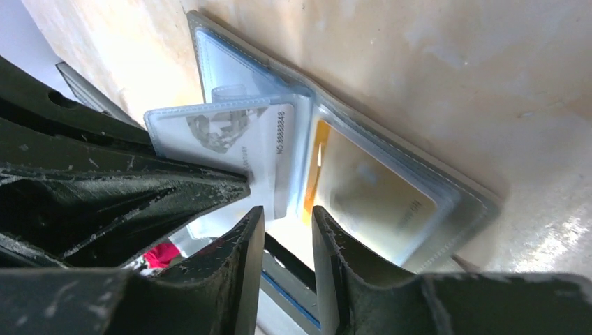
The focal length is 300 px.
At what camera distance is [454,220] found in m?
0.11

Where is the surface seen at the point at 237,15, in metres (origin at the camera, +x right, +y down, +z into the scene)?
(-0.026, -0.068, 0.131)

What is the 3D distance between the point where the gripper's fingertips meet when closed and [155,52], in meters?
0.16

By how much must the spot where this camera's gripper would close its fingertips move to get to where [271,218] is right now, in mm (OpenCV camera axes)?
(-11, 9, 35)

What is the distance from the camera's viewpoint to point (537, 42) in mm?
66

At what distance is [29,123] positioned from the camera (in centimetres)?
10.0

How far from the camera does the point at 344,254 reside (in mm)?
87

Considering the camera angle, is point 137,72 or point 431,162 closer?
point 431,162

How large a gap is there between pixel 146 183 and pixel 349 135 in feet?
0.27

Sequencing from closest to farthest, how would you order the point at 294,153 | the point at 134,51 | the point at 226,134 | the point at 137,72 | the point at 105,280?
the point at 105,280
the point at 226,134
the point at 294,153
the point at 134,51
the point at 137,72

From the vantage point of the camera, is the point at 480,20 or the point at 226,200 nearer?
the point at 480,20

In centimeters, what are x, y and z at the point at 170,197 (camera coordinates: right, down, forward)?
(-5.5, 1.2, 13.1)

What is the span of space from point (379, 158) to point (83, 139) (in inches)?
4.39

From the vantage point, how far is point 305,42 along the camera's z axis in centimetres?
11.3

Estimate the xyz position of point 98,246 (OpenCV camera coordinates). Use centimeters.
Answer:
(-8.6, 3.4, 13.0)

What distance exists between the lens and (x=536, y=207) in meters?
0.09

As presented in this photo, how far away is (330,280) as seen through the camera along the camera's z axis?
0.07 meters

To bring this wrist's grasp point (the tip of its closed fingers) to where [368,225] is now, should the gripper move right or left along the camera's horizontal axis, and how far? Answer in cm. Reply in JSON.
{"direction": "right", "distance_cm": 3.9}

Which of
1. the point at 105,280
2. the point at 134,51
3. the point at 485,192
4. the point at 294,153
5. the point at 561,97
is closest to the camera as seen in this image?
the point at 105,280

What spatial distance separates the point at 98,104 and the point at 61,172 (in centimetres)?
49.3

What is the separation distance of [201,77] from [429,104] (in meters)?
0.14

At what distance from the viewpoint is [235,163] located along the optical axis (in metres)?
0.14

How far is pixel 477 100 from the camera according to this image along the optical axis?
3.22 inches

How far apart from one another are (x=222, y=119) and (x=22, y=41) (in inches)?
26.61

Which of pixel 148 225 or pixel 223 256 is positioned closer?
pixel 223 256

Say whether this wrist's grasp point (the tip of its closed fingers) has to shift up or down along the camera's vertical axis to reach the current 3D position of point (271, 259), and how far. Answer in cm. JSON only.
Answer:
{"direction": "down", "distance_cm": 7.1}

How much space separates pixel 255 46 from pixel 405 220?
10.0 centimetres
